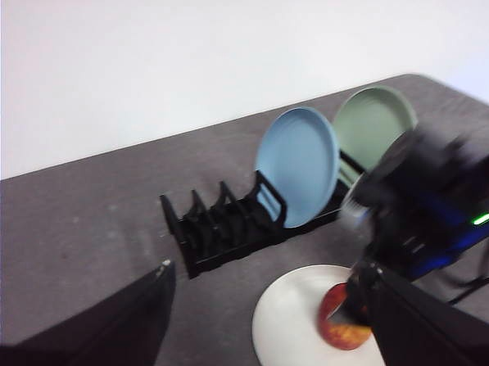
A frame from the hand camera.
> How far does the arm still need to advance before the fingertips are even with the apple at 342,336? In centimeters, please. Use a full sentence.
The fingertips would draw even with the apple at 342,336 after a forward move of 24.8 centimeters.
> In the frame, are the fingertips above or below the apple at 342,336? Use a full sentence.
The fingertips appear above the apple at 342,336 in the frame.
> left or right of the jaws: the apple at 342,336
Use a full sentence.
Aligning the TCP with the apple at 342,336 requires a shift to the right.
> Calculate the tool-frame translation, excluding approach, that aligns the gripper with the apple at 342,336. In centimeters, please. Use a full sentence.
The in-plane displacement from the gripper axis to the apple at 342,336 amounts to 9.0 centimeters to the right and 24.3 centimeters down.
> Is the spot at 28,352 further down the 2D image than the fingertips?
Yes.
